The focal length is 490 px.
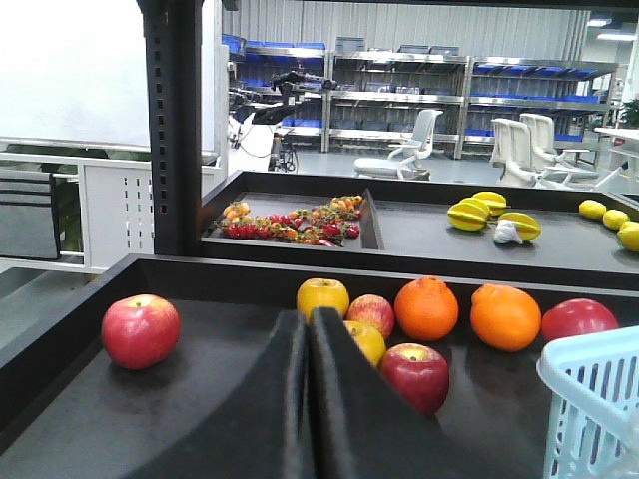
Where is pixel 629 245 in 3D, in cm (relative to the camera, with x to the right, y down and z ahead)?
(78.0, 6.4, 119.9)

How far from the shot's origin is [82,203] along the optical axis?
2.114 m

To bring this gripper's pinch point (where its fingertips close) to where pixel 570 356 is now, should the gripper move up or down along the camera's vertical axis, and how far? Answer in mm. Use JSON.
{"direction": "down", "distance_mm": 92}

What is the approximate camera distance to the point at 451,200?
1558 millimetres

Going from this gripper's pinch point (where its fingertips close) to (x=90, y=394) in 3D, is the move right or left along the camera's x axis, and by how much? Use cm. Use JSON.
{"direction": "left", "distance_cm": 24.4}

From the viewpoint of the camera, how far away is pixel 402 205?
1.557 m

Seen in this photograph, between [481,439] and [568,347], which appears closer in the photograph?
[568,347]

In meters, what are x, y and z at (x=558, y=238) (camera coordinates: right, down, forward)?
(0.655, 0.048, 1.289)

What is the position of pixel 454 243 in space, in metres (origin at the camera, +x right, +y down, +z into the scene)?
(0.360, 0.060, 1.200)

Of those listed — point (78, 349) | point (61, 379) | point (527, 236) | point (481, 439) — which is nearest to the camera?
point (481, 439)

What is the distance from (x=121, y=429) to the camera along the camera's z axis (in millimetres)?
513

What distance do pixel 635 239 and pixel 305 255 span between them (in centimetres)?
83.4

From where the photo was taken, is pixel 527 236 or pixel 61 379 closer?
pixel 61 379

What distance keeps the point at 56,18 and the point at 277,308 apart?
148.0cm

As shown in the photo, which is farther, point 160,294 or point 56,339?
point 160,294

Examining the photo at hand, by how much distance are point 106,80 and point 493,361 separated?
1506 millimetres

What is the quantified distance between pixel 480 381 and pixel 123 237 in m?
1.793

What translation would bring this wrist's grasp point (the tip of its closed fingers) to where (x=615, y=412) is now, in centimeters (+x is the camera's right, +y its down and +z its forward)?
(21.7, 10.6, 22.9)

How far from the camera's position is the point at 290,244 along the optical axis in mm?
917

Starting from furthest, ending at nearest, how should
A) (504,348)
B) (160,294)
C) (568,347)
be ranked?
(160,294) > (504,348) > (568,347)

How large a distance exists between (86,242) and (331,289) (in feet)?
5.732

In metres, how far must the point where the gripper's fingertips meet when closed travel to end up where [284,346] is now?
0.026

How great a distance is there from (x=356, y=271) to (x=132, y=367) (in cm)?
37.4

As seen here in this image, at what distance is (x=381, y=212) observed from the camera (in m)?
1.465

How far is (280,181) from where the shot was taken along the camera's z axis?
159.6 cm

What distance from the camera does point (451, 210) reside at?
1.333 m

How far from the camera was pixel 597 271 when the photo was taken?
0.878 metres
